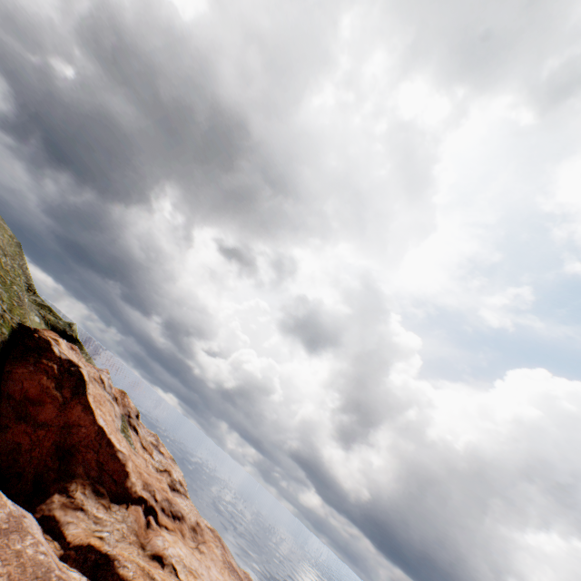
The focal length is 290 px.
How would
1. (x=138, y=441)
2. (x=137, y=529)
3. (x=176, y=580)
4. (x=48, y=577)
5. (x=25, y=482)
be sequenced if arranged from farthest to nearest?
(x=138, y=441) → (x=137, y=529) → (x=176, y=580) → (x=25, y=482) → (x=48, y=577)

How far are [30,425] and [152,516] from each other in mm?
17381

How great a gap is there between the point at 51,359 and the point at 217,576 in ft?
110

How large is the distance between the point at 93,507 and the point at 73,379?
44.9 feet

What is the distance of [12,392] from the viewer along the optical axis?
31.2 meters

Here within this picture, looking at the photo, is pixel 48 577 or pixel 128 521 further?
pixel 128 521

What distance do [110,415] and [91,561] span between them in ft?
62.8

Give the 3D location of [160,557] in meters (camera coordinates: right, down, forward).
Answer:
(-14.10, 28.95, 31.45)

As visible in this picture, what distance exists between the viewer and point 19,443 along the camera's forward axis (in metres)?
28.8

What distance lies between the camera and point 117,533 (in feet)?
97.2

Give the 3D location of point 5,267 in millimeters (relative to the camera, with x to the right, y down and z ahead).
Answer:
(-37840, -3078, 38625)

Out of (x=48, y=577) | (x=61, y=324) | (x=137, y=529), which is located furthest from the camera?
(x=61, y=324)

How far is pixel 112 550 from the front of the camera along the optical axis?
2656 centimetres

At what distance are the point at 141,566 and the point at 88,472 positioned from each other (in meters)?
11.0

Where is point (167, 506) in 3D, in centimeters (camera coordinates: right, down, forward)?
(-1609, 2820, 3800)

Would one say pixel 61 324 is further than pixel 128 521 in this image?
Yes

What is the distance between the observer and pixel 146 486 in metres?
36.4

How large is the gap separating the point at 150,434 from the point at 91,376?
17339mm

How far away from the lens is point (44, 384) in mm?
32812

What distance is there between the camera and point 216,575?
119 feet

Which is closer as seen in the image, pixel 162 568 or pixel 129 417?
pixel 162 568

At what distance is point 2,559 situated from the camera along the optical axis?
16172mm

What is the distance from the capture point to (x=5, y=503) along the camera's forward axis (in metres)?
19.1
